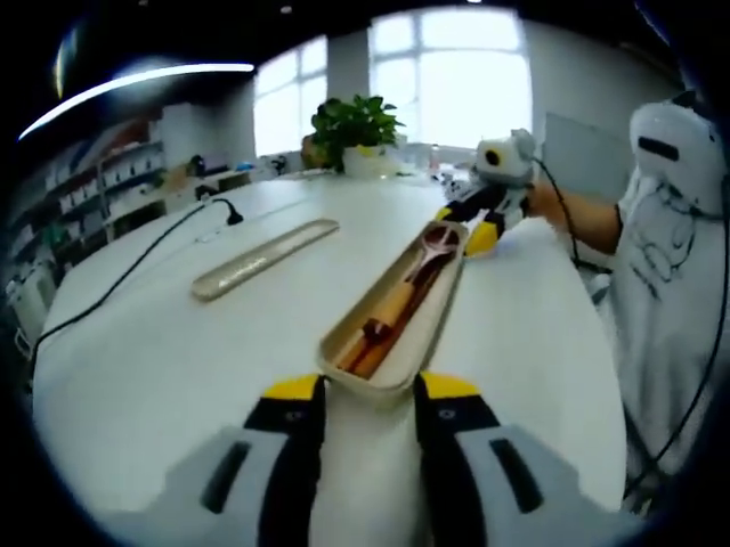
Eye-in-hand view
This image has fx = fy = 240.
> Which lies at the greater depth: the spot at pixel (422, 304) or the spot at pixel (468, 255)?
spot at pixel (468, 255)
> how far away is the spot at pixel (302, 71) from the camera in this shot
(Unit: centimeters) Digits only.
238.6
> Is the spot at pixel (526, 205) or is the spot at pixel (196, 290) the farther one from the camera?
spot at pixel (526, 205)
> distance from camera to the spot at pixel (509, 308) in centimeters? Digits only.
18.6
